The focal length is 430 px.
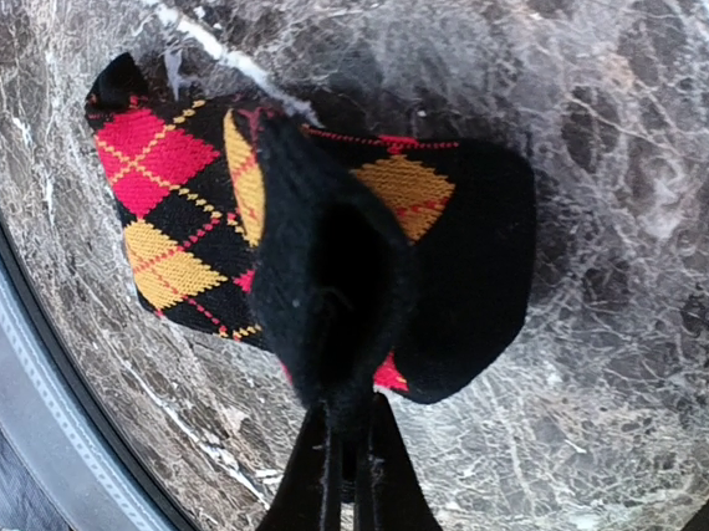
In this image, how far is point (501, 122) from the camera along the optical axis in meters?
0.099

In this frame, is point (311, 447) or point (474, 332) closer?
point (311, 447)

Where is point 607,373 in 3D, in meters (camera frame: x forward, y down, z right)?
(0.105, 0.031, 0.073)

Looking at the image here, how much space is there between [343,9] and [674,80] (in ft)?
0.295

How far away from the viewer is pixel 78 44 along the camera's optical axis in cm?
15.8

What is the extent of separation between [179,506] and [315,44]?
322mm

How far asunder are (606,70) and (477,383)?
0.317ft

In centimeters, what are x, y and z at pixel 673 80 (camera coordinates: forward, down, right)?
(7.6, -4.5, 7.8)

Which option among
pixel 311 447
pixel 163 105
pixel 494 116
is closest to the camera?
pixel 311 447

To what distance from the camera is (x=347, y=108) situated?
0.114 m

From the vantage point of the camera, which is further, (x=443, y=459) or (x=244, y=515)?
(x=244, y=515)

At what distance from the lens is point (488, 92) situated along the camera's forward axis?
9.8 centimetres

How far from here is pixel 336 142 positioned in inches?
4.29

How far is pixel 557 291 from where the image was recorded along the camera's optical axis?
106mm

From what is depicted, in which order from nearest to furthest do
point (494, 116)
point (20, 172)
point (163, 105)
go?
point (494, 116), point (163, 105), point (20, 172)

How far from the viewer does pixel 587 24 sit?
81 mm

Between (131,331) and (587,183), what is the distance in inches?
8.62

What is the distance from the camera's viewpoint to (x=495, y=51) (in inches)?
3.68

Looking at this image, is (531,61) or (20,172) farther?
(20,172)

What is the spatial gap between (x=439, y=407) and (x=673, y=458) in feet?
0.271

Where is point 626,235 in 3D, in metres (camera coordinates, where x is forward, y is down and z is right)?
(0.095, -0.008, 0.071)

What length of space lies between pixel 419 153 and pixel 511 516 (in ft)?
0.448

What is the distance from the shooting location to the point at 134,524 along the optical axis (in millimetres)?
346
